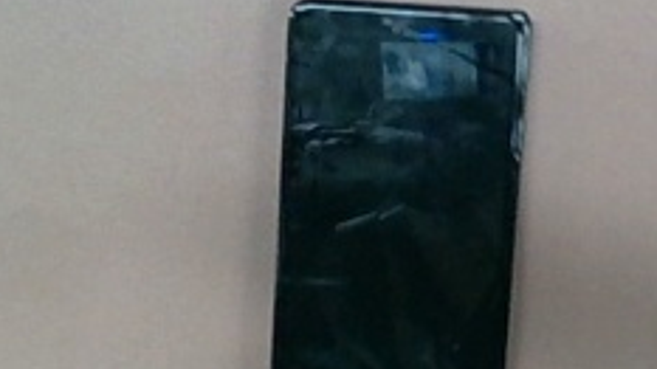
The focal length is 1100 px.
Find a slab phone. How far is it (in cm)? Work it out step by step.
Position in the image: (398, 254)
Opposite edges: (277, 249), (510, 267)
Apparent size = √((510 − 277)² + (267 − 249)²) = 234 px
Actual size ≈ 7.0 cm
Depth = focal length × actual size ÷ apparent size = 1100 × 7.0 ÷ 234 = 32.9 cm
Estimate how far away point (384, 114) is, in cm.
32.2
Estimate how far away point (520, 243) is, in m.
0.340
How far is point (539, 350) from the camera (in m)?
0.344
